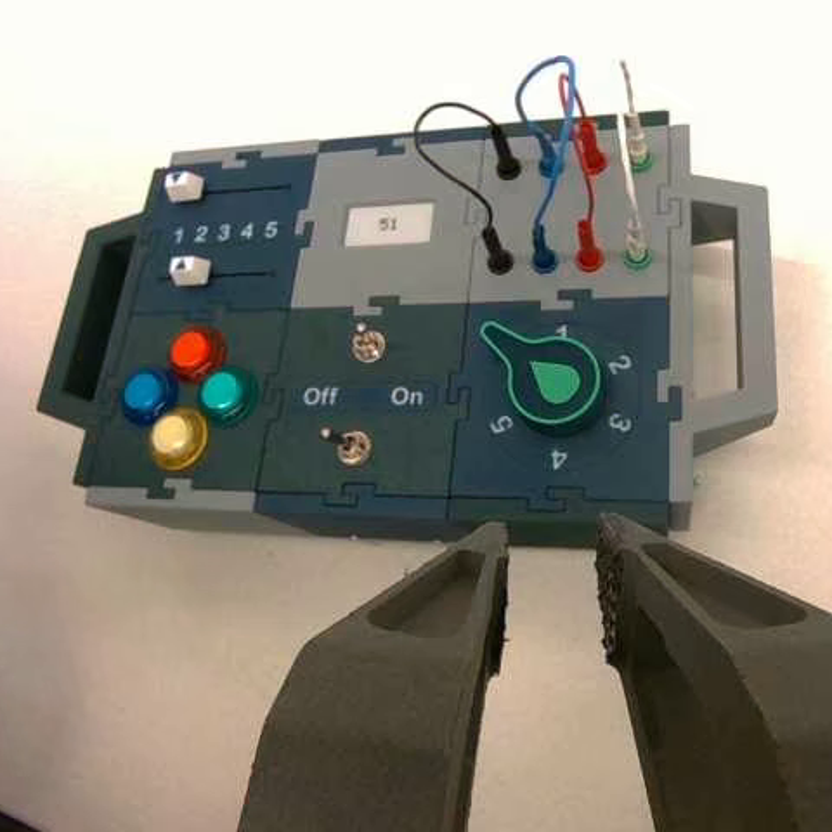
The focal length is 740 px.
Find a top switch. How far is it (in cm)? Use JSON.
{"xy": [184, 182], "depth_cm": 42.3}
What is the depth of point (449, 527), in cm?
36.1
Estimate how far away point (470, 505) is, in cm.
34.0
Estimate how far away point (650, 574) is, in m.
0.105
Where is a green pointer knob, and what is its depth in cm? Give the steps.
Position in the image: (557, 385)
Edges: (529, 424), (547, 336)
Apparent span = √((547 − 529)² + (424 − 336)²) = 90 px
Actual span ≈ 4.2 cm
Distance from the camera = focal length × actual span ÷ apparent span = 740 × 4.2 ÷ 90 = 34.5 cm
